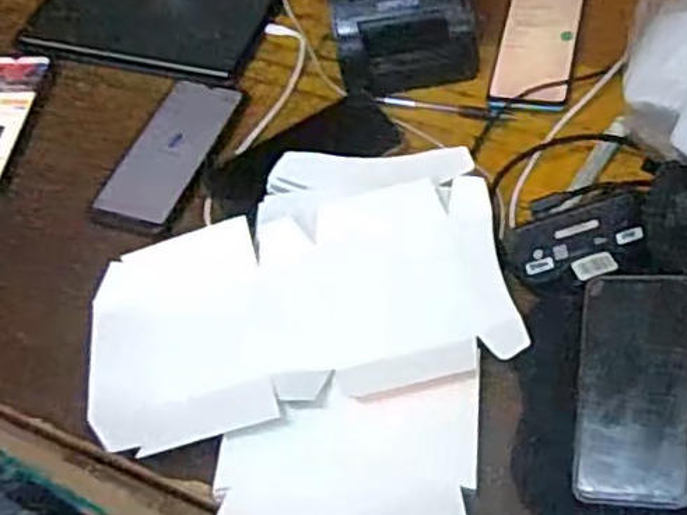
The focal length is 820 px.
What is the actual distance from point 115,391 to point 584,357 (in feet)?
1.11

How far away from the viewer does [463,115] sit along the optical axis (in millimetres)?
755

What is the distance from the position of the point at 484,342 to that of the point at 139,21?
0.59 m

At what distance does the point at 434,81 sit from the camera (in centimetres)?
75.9

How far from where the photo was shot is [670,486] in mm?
501

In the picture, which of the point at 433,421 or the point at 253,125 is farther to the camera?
the point at 253,125

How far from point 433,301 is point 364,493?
0.15 metres

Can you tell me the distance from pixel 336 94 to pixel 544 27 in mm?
207

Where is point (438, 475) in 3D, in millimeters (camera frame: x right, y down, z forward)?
(65, 149, 553)

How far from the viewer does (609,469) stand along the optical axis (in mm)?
522

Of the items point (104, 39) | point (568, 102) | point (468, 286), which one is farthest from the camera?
point (104, 39)

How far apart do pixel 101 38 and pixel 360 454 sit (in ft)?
1.97

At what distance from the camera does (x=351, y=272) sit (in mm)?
648

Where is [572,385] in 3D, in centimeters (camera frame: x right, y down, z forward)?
(16.0, 8.9, 55.7)

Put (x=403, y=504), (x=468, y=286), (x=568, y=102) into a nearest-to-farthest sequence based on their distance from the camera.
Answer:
(x=403, y=504)
(x=468, y=286)
(x=568, y=102)

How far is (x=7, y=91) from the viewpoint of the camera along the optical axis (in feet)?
2.83

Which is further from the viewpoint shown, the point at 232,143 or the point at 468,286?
the point at 232,143

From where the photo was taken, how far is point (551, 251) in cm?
60.4

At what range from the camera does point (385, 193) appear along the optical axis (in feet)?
2.22

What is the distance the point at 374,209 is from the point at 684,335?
0.869ft

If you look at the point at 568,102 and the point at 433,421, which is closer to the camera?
the point at 433,421

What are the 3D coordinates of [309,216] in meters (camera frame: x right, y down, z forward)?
(-0.025, -0.033, 0.681)

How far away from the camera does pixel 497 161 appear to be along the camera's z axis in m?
0.71
